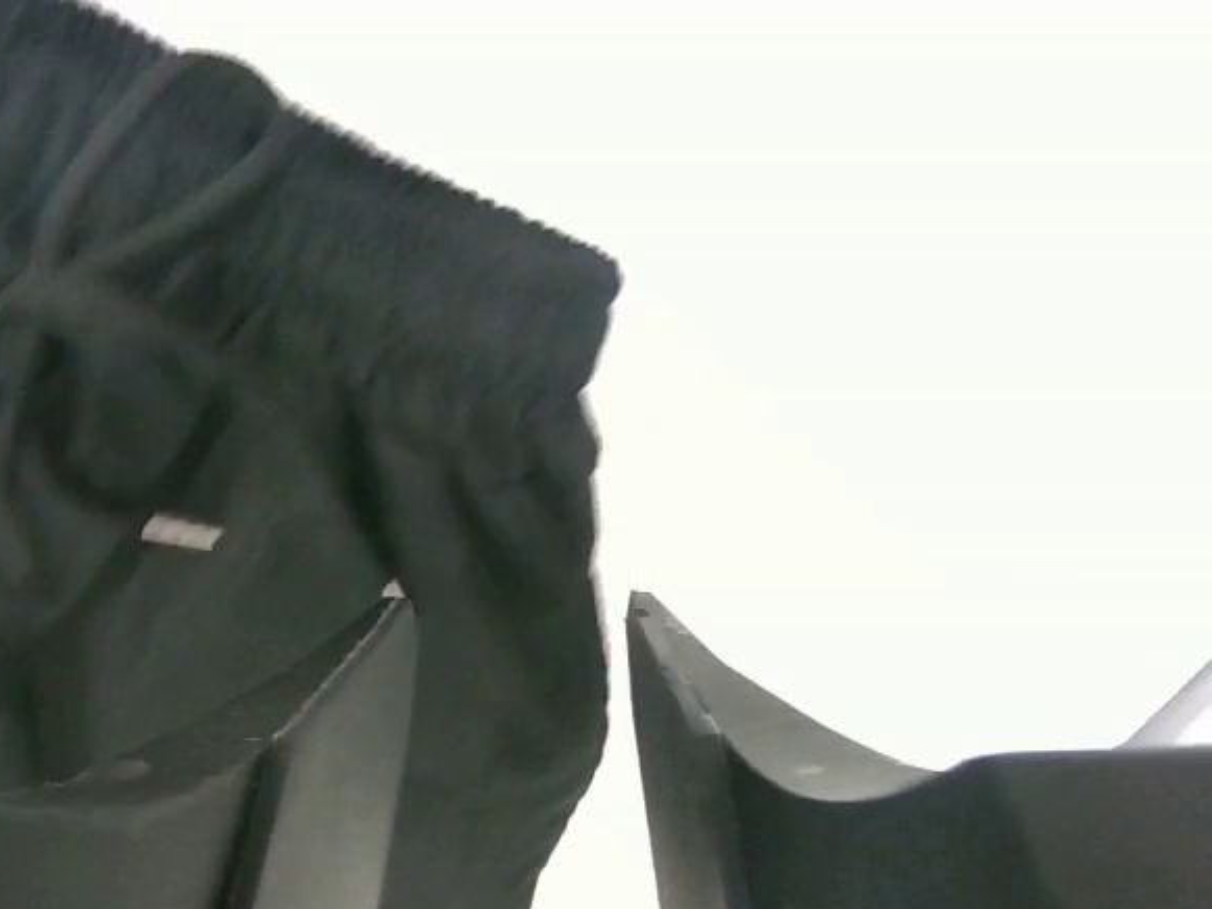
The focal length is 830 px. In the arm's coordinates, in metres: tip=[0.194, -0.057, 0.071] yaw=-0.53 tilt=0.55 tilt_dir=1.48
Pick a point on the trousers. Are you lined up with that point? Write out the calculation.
Trousers: at (86, 418)
Going straight down, the gripper lands at: (576, 517)
Gap right in the picture: about -0.107 m
Gap up in the picture: about 0.024 m
Picture right, in the arm's axes = (cos(yaw), sin(yaw)) = (cos(-0.53), sin(-0.53)) = (0.863, -0.506)
Picture up, in the arm's axes = (-sin(yaw), cos(yaw)) = (0.506, 0.863)
Move = gap right * picture right + gap up * picture up = -0.107 * (0.863, -0.506) + 0.024 * (0.506, 0.863) = (-0.080, 0.075) m
Target = tip + move = (0.194, -0.057) + (-0.080, 0.075) = (0.114, 0.018) m
Distance to move = sqrt((-0.080)^2 + 0.075^2) = 0.110 m
Lined up (within 0.02 m)? 0.110 >= 0.02, so no
